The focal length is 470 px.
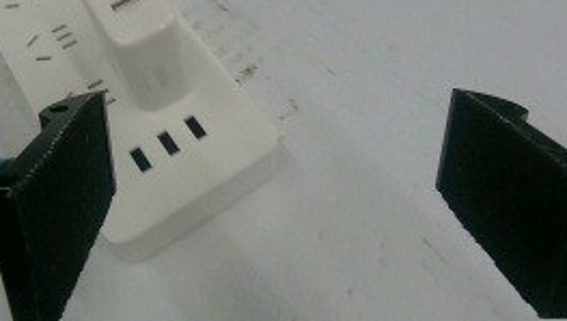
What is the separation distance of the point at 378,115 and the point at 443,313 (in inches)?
3.94

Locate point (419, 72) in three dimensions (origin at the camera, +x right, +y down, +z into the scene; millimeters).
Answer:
(74, -49, 265)

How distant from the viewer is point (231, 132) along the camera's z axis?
20.6 centimetres

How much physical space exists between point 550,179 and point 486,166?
0.018 meters

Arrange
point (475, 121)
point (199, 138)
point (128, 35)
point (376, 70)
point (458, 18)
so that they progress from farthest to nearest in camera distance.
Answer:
point (458, 18) > point (376, 70) > point (199, 138) > point (128, 35) > point (475, 121)

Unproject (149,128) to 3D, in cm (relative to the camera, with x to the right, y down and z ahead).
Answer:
(-6.0, -1.4, 20.4)

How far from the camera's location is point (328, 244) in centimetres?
21.8

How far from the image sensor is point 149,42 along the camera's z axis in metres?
0.170

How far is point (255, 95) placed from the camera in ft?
0.821

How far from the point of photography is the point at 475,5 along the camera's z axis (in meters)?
0.290

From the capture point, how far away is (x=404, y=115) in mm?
252

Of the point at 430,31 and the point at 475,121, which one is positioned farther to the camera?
the point at 430,31

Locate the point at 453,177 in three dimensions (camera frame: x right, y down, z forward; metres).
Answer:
(0.040, 0.004, 0.116)

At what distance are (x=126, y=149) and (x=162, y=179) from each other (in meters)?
0.022

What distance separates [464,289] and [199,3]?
209mm

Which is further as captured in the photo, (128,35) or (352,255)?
(352,255)

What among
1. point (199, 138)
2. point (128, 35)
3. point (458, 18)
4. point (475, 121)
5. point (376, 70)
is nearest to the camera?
point (475, 121)

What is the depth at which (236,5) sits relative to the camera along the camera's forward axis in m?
0.278

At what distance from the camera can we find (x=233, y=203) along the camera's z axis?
0.223 metres

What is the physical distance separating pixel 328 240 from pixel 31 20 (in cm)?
18.5

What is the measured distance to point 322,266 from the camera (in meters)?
0.213

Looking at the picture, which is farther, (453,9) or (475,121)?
(453,9)

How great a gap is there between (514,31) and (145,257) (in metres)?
0.241
